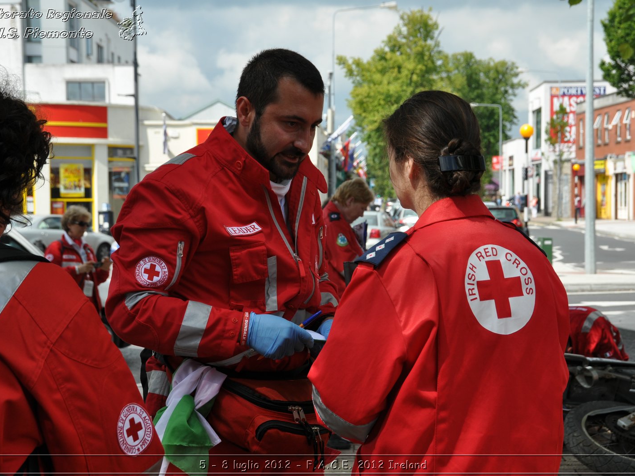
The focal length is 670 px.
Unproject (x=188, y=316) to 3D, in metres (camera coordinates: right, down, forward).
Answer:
(-0.40, 0.24, 2.06)

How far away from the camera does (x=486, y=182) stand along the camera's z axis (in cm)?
4988

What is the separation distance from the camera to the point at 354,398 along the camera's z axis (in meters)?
1.59

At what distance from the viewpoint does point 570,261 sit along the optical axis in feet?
64.2

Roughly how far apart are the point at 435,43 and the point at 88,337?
33290 mm

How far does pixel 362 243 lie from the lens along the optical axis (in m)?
7.41

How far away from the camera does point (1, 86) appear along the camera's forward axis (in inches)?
59.4

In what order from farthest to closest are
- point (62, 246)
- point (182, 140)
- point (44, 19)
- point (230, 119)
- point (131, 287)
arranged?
point (182, 140) > point (62, 246) > point (44, 19) > point (230, 119) > point (131, 287)

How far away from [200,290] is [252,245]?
0.76 feet

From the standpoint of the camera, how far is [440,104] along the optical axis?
5.77ft

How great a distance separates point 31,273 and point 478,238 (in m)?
1.02

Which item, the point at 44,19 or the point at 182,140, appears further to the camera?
the point at 182,140

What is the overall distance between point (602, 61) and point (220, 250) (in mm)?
32792

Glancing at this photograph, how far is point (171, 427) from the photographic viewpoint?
2.11 metres

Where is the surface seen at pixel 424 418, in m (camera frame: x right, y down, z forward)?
(0.25, 0.42, 1.56)

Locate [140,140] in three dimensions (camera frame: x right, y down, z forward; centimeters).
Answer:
(-827, -456, 3138)

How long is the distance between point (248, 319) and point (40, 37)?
2820 mm

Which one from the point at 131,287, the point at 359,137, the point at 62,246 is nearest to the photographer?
the point at 131,287

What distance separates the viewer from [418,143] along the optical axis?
1752 millimetres

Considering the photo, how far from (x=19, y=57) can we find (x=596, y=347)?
34448 mm

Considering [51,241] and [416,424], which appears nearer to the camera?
[416,424]

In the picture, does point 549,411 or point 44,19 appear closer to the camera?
point 549,411

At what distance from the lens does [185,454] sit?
213cm
